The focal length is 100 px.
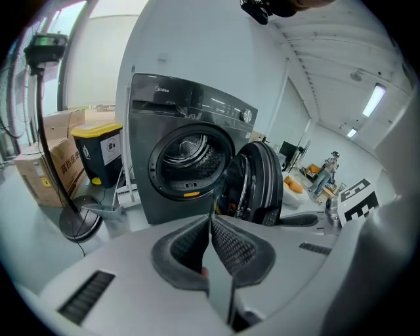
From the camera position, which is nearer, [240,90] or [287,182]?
[240,90]

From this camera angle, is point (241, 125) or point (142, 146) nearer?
point (142, 146)

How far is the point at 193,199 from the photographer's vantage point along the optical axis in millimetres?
648

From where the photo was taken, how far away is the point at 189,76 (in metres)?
0.84

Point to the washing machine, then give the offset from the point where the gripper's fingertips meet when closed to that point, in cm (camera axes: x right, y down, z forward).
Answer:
[191, 165], offset (-12.2, -5.4, 52.9)

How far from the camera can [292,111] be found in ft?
7.54

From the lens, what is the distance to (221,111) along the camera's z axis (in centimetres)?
40.3

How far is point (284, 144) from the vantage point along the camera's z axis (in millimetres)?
2423

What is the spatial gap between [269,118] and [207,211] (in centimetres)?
205.7

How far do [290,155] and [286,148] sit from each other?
233 millimetres

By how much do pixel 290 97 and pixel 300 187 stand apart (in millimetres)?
2415

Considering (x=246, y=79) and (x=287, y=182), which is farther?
(x=287, y=182)

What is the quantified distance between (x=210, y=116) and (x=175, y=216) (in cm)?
68.8

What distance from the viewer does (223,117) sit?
1.375 ft

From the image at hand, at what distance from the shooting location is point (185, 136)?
15.89 inches

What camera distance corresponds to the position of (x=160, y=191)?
0.51 metres

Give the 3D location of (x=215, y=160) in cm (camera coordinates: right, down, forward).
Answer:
(4.5, -3.1, 66.5)

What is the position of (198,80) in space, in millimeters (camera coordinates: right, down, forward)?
(-115, -942, 904)
